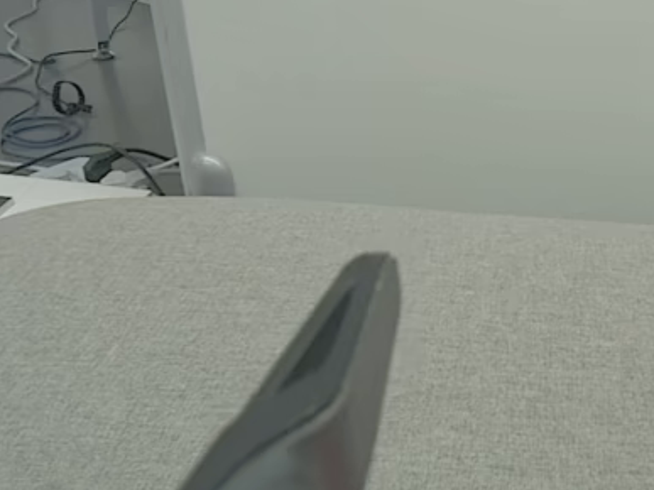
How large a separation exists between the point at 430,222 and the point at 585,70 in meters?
0.244

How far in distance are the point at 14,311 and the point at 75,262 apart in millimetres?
45

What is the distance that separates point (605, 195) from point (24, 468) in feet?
1.690

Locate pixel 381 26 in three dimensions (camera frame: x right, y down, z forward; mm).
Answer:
(45, -181, 685)

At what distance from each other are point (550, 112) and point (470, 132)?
74 millimetres

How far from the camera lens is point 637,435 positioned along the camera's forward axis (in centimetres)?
32.0

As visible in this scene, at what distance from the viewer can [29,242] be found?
516mm

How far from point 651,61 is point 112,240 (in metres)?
0.416

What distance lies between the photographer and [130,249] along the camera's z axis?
0.489m

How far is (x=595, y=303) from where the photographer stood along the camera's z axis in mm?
394

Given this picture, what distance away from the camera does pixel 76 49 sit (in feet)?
5.789

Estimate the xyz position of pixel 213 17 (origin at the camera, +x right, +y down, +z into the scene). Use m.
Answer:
(-0.092, -0.195, 0.739)

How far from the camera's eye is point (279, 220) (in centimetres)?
50.5

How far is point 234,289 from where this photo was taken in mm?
437

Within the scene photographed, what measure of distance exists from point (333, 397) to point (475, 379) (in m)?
0.288

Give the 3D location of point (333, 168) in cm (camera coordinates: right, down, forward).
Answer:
(0.9, -7.2, 78.4)

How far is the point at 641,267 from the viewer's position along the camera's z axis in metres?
0.426

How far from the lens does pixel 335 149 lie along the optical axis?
77.2cm
